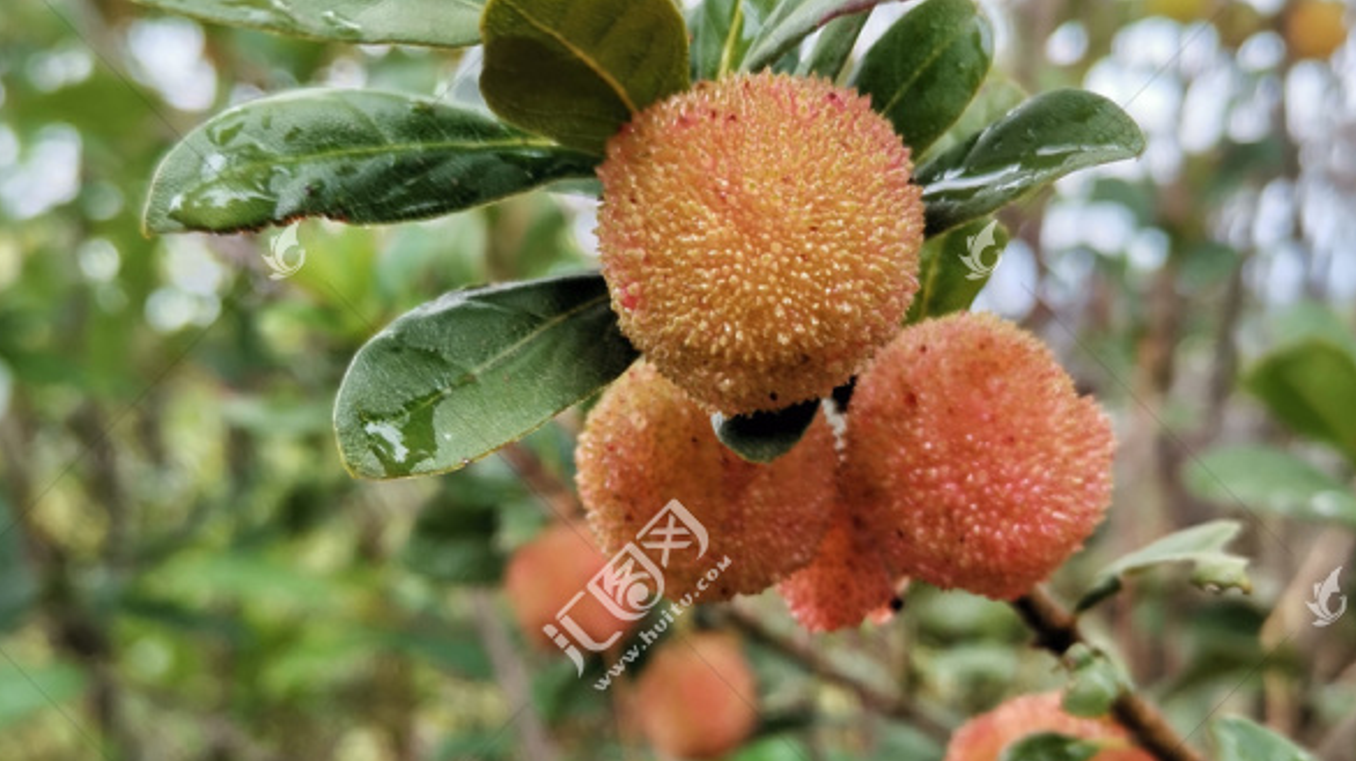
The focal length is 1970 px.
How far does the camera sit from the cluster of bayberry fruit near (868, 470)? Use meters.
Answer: 0.099
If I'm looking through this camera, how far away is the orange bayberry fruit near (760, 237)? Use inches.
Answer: 3.4
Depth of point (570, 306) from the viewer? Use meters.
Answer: 0.098
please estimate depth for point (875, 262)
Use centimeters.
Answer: 8.7
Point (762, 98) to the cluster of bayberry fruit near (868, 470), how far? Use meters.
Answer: 0.020
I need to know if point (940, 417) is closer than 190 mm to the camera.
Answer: yes
